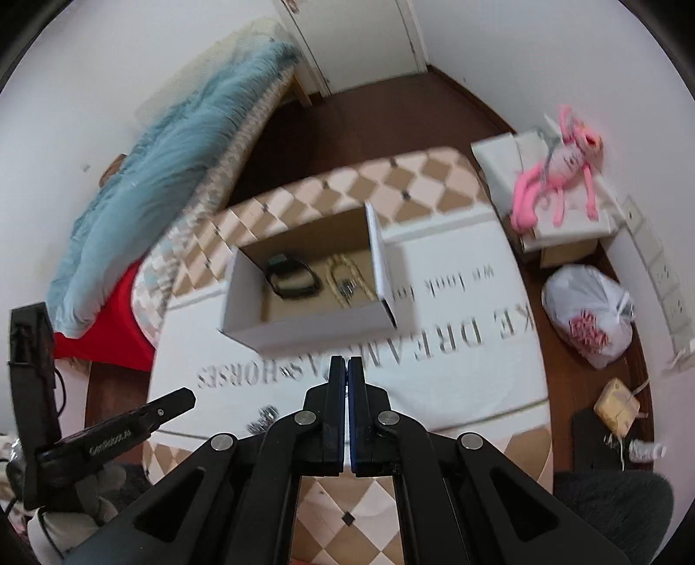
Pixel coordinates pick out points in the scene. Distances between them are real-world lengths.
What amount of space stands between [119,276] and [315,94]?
7.089 feet

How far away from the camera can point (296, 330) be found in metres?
0.265

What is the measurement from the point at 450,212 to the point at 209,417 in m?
0.419

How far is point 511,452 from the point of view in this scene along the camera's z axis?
0.178m

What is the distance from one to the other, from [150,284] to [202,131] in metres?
0.478

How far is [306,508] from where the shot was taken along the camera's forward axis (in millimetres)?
211

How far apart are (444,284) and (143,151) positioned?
6.522ft

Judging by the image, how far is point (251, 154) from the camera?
166.4cm

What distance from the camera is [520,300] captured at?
23.9cm

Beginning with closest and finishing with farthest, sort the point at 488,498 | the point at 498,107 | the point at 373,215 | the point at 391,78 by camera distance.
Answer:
the point at 488,498 → the point at 373,215 → the point at 498,107 → the point at 391,78

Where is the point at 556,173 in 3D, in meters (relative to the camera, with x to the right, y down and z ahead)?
(0.578, -0.334, 0.501)

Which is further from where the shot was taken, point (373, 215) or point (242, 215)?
point (242, 215)

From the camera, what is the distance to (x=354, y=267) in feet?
1.051

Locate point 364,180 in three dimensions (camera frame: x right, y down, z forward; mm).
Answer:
(31, -185, 403)

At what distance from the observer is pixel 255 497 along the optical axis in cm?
4.7

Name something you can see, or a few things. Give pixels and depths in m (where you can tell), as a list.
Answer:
- gold chain (348, 278)
- white plastic bag (591, 317)
- black bracelet (293, 280)
- pink plush toy (560, 170)
- open white cardboard box (304, 324): 0.251 m
- blue blanket (165, 183): 0.507 m

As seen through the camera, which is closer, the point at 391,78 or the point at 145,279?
the point at 145,279

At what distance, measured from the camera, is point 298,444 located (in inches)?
2.81
